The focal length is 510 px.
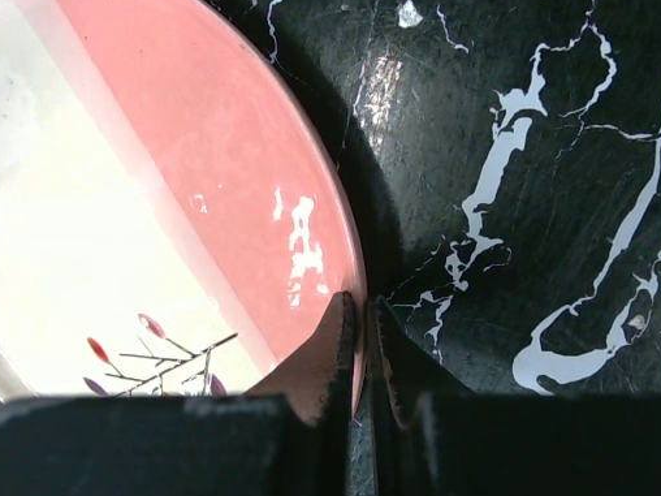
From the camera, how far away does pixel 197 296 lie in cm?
17.8

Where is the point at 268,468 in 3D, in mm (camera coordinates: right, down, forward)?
(-4, 15, 35)

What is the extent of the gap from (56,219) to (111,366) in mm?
61

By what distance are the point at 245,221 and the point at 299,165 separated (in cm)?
2.8

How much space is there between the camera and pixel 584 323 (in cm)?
12.9

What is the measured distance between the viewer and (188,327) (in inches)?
7.25

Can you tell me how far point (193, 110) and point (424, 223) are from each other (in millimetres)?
76

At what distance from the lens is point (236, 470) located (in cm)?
3.2

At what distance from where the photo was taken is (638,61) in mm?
107

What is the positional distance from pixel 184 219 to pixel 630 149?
0.430 ft

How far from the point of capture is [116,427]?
0.034 m

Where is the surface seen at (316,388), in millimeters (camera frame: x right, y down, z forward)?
(-2, 22, 81)

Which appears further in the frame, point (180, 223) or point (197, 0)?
point (180, 223)

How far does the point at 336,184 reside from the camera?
140 mm

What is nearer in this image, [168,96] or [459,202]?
[459,202]

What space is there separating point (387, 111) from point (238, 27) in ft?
0.169

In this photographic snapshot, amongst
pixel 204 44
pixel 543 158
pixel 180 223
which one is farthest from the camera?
pixel 180 223

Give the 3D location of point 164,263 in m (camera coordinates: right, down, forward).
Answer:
(-0.057, 0.005, 0.180)

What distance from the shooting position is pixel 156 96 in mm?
158

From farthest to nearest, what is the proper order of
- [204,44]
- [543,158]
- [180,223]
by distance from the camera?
[180,223], [204,44], [543,158]

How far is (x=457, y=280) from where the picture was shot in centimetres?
14.2

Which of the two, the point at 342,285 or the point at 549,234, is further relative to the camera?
the point at 342,285

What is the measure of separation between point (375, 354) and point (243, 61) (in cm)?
8.9
